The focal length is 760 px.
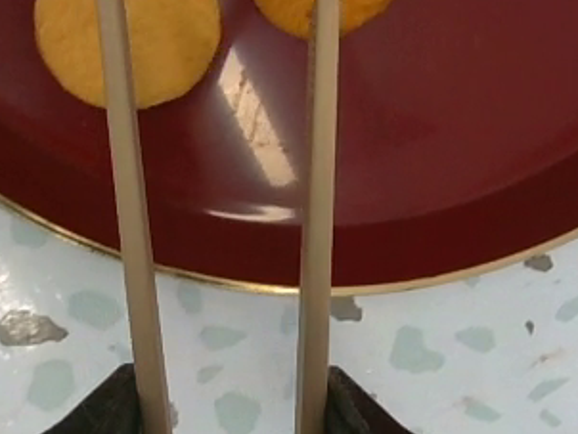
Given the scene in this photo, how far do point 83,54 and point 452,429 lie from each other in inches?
6.95

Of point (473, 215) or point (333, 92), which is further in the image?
point (473, 215)

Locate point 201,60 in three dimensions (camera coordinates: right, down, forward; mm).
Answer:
(-22, -38, 187)

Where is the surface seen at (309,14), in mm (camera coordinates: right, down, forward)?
(5, -50, 192)

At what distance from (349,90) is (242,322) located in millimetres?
75

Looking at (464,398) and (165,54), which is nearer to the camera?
(165,54)

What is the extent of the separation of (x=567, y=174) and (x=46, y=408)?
169 mm

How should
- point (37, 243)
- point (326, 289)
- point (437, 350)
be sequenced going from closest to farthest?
1. point (326, 289)
2. point (37, 243)
3. point (437, 350)

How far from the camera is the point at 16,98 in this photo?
184 millimetres

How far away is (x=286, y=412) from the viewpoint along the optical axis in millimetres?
244

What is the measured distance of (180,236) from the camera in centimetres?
19.6

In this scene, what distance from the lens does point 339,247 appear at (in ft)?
0.696

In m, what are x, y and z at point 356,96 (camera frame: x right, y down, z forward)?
(0.018, -0.032, 0.208)

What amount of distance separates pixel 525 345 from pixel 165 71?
153 mm

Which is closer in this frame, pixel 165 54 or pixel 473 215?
pixel 165 54

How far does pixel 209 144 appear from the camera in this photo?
20.1 cm

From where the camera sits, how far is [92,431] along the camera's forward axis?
0.337 ft

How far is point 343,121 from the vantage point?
21.0 cm

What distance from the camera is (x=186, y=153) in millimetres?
200

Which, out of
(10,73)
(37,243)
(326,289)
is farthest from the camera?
(37,243)

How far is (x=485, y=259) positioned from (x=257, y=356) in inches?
2.95

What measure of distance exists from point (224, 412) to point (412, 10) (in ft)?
0.433

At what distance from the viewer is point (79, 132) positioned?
0.192 m
